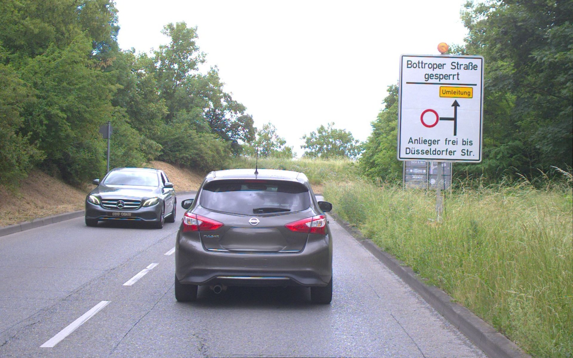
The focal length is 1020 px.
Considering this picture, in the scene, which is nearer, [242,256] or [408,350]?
[408,350]

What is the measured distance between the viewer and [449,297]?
11354mm

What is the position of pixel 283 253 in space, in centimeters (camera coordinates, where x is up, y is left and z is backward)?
(-81, 1, -1074)

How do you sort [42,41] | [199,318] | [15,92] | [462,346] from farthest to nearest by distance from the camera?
[42,41] > [15,92] > [199,318] > [462,346]

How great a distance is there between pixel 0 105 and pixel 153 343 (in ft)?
65.3

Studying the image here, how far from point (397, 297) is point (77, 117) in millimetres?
20887

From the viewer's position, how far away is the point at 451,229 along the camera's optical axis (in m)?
13.2

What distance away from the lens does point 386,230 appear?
20.3 m

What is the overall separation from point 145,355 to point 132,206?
1651 cm

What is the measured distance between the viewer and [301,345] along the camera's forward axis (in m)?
8.90

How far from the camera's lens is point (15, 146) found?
27.9 meters

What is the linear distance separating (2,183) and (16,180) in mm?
479

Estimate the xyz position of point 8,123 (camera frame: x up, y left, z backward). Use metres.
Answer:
(1.39, 7.40, -27.45)

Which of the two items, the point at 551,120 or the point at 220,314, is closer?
the point at 220,314

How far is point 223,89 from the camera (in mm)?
75241

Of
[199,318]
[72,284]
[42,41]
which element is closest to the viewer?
[199,318]

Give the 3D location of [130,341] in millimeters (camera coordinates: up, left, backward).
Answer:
(-1459, 1369, -9061)

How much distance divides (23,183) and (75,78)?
5266 mm

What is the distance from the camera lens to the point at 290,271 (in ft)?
35.0

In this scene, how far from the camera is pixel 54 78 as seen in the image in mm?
31726

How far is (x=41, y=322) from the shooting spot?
32.9 ft

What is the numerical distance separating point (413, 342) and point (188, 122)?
206ft
